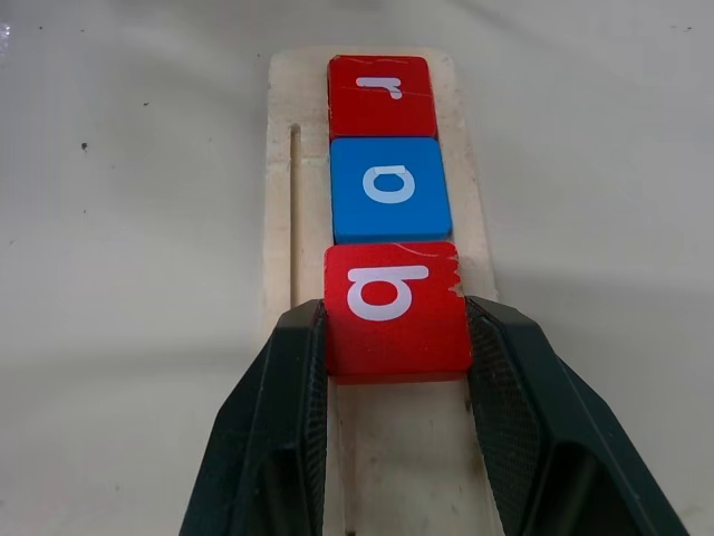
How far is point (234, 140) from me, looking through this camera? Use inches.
5.3 inches, roughly.

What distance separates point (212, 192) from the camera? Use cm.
I'd estimate 12.7 centimeters.

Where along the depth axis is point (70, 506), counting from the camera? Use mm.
It's roughly 99 millimeters from the lens.

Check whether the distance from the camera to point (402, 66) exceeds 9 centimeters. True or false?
True

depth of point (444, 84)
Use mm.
I'd estimate 143 millimeters.

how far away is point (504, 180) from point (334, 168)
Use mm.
It's about 51 millimeters.

